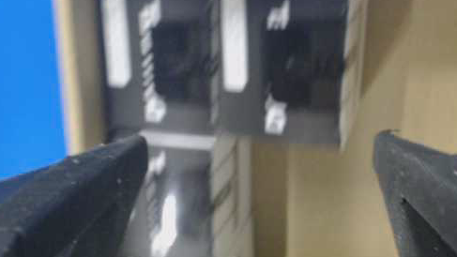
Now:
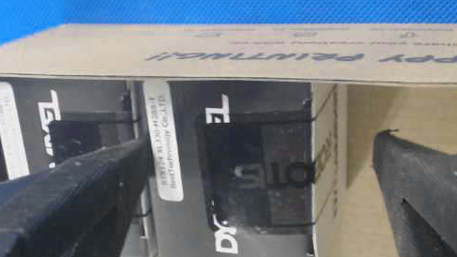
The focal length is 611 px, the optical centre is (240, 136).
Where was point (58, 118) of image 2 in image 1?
[155, 24]
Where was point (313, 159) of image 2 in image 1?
[345, 56]
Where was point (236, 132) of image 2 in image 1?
[291, 33]
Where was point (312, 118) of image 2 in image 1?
[348, 23]
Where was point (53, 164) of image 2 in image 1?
[146, 59]
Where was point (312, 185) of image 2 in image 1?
[343, 75]
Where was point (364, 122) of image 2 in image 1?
[380, 44]
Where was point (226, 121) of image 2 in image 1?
[284, 24]
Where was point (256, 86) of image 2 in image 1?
out of view
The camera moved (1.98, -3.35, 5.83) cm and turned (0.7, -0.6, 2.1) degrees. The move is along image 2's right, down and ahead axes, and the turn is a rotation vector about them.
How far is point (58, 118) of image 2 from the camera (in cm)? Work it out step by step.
Match in image 1: (155, 24)
Lens distortion: small
Corrected for the turn = (155, 24) rotated by (-0.7, 0.6, -2.1) degrees = (158, 35)
Disparity in x = 158 − 58 = 100 px
Pixels from centre = 158 − 240 = -82 px
Depth = (focal length × move right − pixels from centre × move ahead) / disparity = (611 × 1.98 − (-82) × 5.83) / 100 = (1209.78 − (-478.06)) / 100 = 1687.84 / 100 = 16.9 cm
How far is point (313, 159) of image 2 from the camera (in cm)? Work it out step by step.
Match in image 1: (345, 56)
Lens distortion: small
Corrected for the turn = (345, 56) rotated by (-0.7, 0.6, -2.1) degrees = (349, 60)
Disparity in y = 60 − 159 = -99 px
Pixels from centre = 60 − 136 = -76 px
Depth = (focal length × move down − pixels from centre × move ahead) / disparity = (611 × (-3.35) − (-76) × 5.83) / (-99) = (-2046.85 − (-443.08)) / (-99) = -1603.77 / (-99) = 16.2 cm
